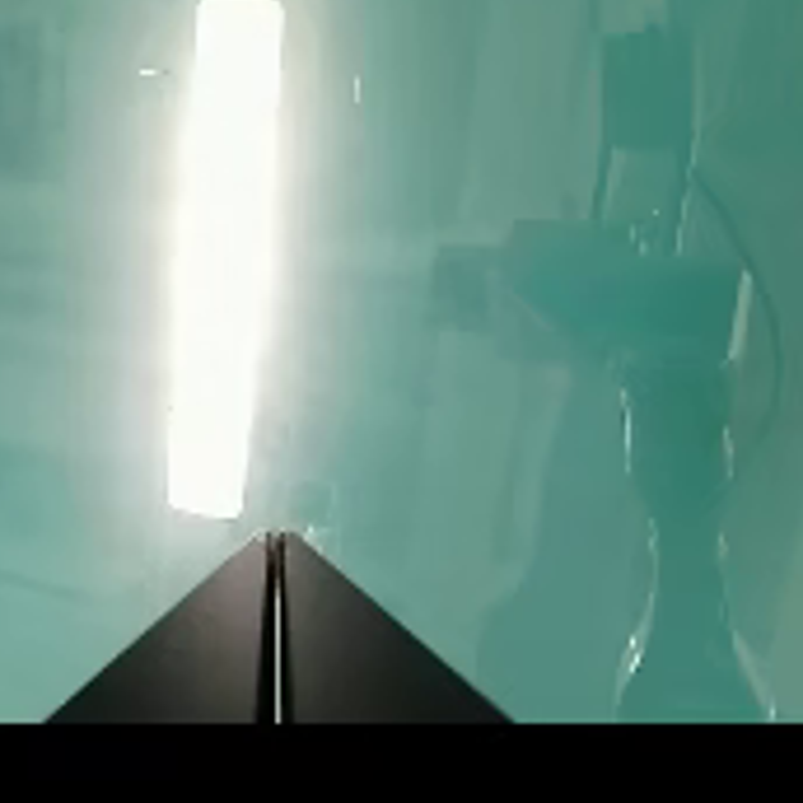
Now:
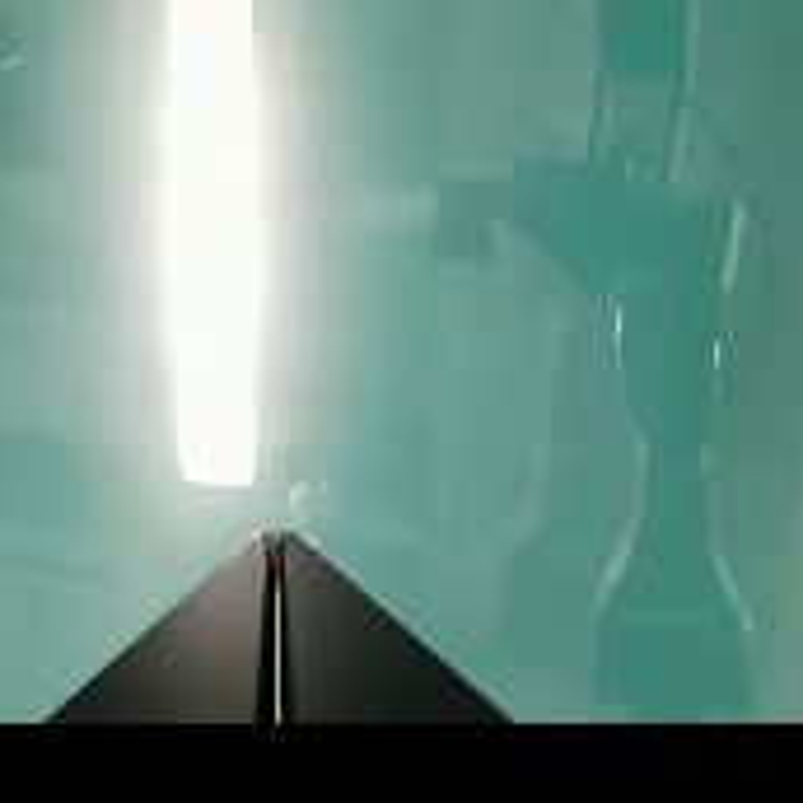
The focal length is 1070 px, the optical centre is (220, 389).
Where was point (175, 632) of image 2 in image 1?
on the gripper
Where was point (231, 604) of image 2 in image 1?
on the gripper
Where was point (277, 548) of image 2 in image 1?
on the gripper
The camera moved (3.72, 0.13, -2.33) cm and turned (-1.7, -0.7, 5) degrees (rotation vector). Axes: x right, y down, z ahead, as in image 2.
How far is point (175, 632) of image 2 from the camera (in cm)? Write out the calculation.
Same point in image 1: it moves with the camera, so can't triangulate
Estimated depth ≈ 12.9 cm
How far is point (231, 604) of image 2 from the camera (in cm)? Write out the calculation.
Same point in image 1: it moves with the camera, so can't triangulate
Estimated depth ≈ 13.7 cm
